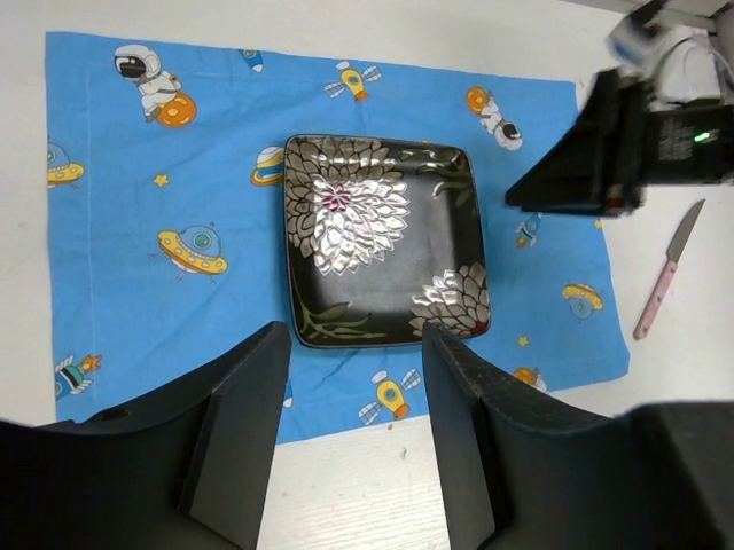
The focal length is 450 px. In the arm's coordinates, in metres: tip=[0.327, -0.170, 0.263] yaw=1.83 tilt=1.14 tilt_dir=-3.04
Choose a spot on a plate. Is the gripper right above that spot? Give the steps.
Plate: pixel (385, 251)
Going straight down, the gripper lands at: (269, 362)
Gap right in the picture ≈ 0.103 m
Gap up in the picture ≈ 0.103 m
Picture right, in the arm's axes = (cos(yaw), sin(yaw)) = (cos(1.83), sin(1.83)) = (-0.256, 0.967)
Picture up, in the arm's axes = (-sin(yaw), cos(yaw)) = (-0.967, -0.256)
Move = gap right × picture right + gap up × picture up = 0.103 × (-0.256, 0.967) + 0.103 × (-0.967, -0.256) = (-0.126, 0.073) m
Target = tip + move = (0.327, -0.170) + (-0.126, 0.073) = (0.201, -0.097) m
Length of the move = √((-0.126)² + 0.073²) = 0.146 m
Lined up (within 0.02 m)? 0.146 ≥ 0.02, so no
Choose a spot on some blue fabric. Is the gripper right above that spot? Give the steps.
Blue fabric: pixel (131, 178)
Going straight down, the gripper lands at: (269, 362)
Gap right in the picture ≈ -0.119 m
Gap up in the picture ≈ 0.148 m
Picture right, in the arm's axes = (cos(yaw), sin(yaw)) = (cos(1.83), sin(1.83)) = (-0.256, 0.967)
Picture up, in the arm's axes = (-sin(yaw), cos(yaw)) = (-0.967, -0.256)
Move = gap right × picture right + gap up × picture up = -0.119 × (-0.256, 0.967) + 0.148 × (-0.967, -0.256) = (-0.113, -0.153) m
Target = tip + move = (0.327, -0.170) + (-0.113, -0.153) = (0.214, -0.323) m
Length of the move = √((-0.113)² + (-0.153)²) = 0.190 m
Lined up (within 0.02 m)? 0.190 ≥ 0.02, so no
